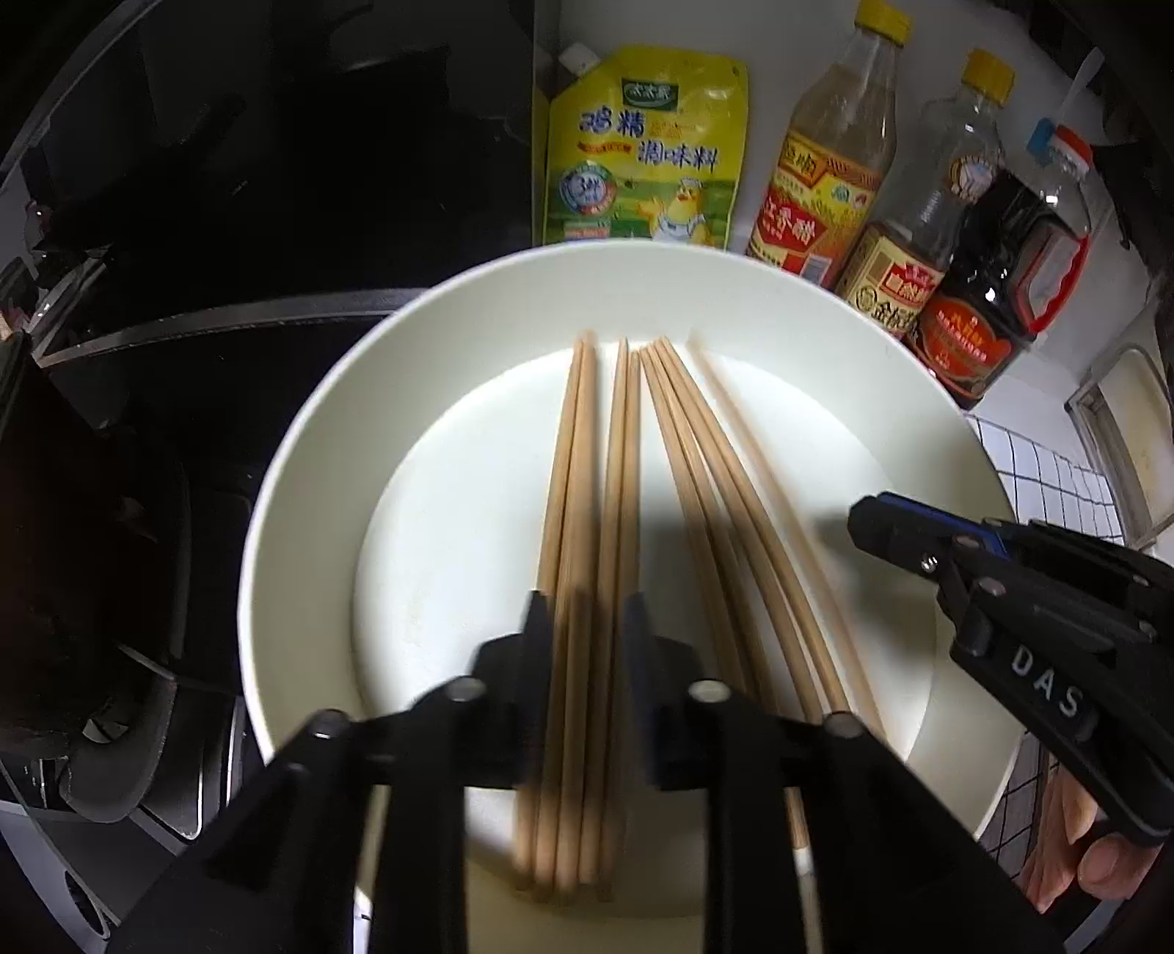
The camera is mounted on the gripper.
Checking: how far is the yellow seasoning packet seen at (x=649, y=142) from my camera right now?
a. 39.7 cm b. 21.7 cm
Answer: b
